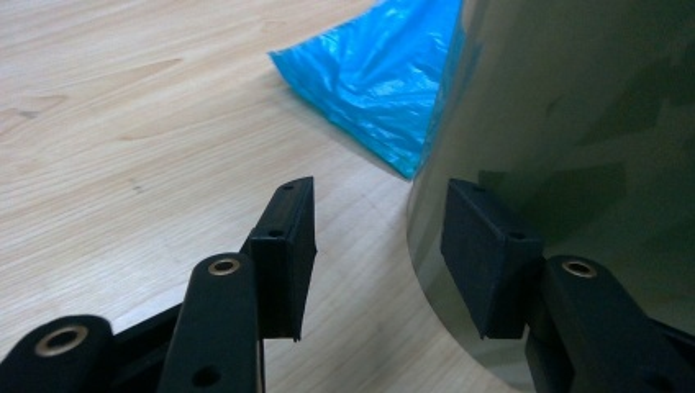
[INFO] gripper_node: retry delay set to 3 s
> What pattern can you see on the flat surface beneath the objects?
It has a pale wood-grain pattern with fine streaks.
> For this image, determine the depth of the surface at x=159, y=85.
approx. 229 mm
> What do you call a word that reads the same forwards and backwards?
A word like that is called a palindrome.
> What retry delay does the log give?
3 s
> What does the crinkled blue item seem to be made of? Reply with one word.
Plastic
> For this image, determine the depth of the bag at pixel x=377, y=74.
approx. 250 mm
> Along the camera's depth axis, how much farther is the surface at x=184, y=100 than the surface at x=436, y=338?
approx. 63 mm
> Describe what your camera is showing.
Two black gripper fingers are open above a light wooden-looking surface, with a large greyish-green curved object on the right and a shiny blue bag partly behind it.
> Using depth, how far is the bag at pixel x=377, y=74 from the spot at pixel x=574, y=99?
approx. 193 mm
